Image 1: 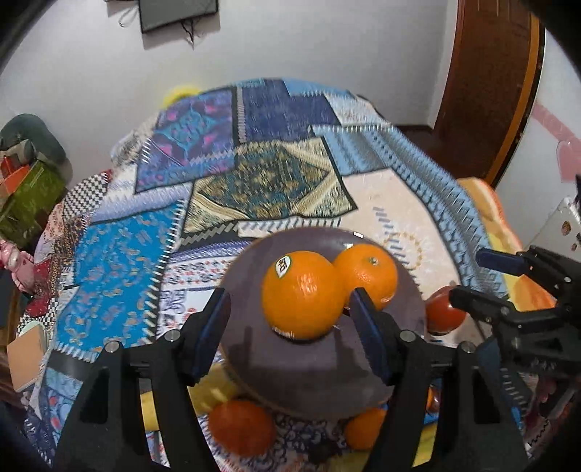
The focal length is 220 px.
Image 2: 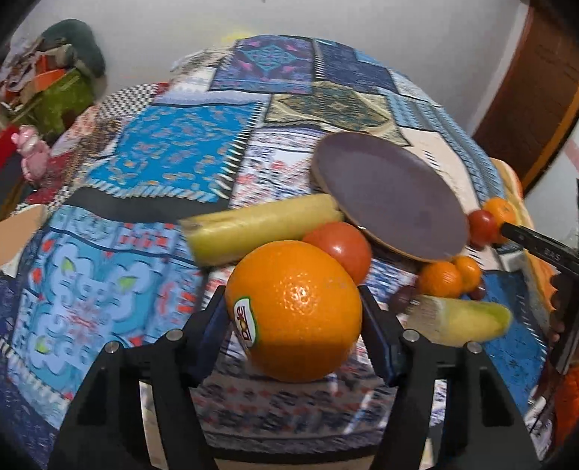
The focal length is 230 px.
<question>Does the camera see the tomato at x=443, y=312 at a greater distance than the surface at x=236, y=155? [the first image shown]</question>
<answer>no</answer>
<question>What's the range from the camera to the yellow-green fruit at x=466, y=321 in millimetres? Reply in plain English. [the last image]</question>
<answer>The yellow-green fruit at x=466, y=321 is at a depth of 112 millimeters.</answer>
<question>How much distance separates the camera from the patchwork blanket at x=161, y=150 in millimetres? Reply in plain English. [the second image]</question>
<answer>The camera is separated from the patchwork blanket at x=161, y=150 by 222 millimeters.</answer>
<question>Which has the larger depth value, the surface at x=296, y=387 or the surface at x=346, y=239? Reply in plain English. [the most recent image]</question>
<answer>Between the surface at x=296, y=387 and the surface at x=346, y=239, the greater distance from the camera belongs to the surface at x=346, y=239.</answer>
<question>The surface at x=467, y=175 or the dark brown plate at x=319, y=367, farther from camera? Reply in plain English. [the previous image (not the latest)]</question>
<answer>Of the surface at x=467, y=175 and the dark brown plate at x=319, y=367, the one with the larger depth is the surface at x=467, y=175.</answer>
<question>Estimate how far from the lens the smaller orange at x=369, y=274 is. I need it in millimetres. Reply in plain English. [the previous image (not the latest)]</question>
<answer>From where the picture was taken, the smaller orange at x=369, y=274 is about 174 millimeters away.</answer>
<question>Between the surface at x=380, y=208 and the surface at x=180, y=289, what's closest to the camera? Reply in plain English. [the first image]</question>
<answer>Measured from the camera, the closer of the surface at x=380, y=208 and the surface at x=180, y=289 is the surface at x=180, y=289.</answer>
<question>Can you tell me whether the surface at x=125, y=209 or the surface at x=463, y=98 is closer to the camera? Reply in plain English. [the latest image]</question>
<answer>From the camera's viewpoint, the closer of the surface at x=125, y=209 and the surface at x=463, y=98 is the surface at x=125, y=209.</answer>
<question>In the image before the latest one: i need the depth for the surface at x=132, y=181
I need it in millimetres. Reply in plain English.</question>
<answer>The surface at x=132, y=181 sits 332 millimeters from the camera.</answer>
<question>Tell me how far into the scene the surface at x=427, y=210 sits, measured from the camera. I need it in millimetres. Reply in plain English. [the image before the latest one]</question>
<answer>The depth of the surface at x=427, y=210 is 257 millimeters.</answer>
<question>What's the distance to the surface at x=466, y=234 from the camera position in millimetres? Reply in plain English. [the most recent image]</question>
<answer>The depth of the surface at x=466, y=234 is 192 millimeters.</answer>
